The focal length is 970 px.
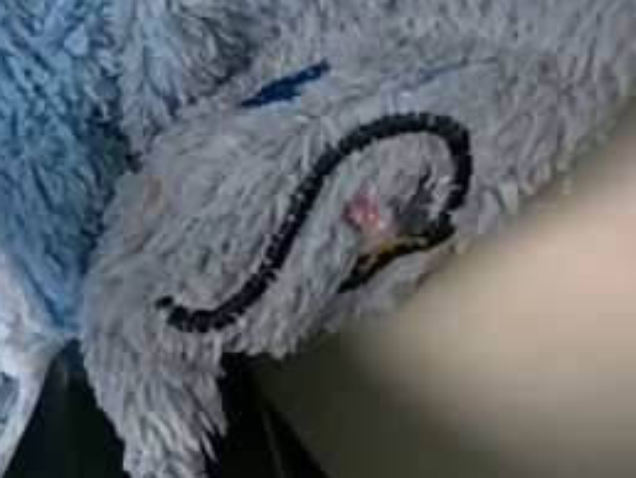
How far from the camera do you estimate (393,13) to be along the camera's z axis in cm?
11.0

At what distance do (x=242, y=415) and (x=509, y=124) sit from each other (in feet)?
0.134

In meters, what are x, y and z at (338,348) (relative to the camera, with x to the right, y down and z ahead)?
(0.003, 0.015, 0.136)

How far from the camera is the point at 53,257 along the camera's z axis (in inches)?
4.35

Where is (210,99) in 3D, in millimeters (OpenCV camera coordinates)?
(-12, -16, 113)

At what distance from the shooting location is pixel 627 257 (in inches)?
5.08

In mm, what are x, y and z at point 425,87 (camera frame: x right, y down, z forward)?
(11, -16, 106)

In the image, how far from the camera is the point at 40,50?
110mm

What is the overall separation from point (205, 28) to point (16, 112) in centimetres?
2.4

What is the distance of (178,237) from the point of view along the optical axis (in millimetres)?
102

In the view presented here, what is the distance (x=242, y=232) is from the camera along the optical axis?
10.1 centimetres

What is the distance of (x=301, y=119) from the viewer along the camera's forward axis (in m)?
0.105

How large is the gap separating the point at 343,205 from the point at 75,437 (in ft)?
0.120

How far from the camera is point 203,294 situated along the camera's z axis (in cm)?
10.1

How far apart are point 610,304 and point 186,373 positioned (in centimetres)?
5.8

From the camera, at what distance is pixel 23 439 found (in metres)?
0.098

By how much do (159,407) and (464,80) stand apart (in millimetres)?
46

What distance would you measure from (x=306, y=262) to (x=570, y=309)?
0.143 ft
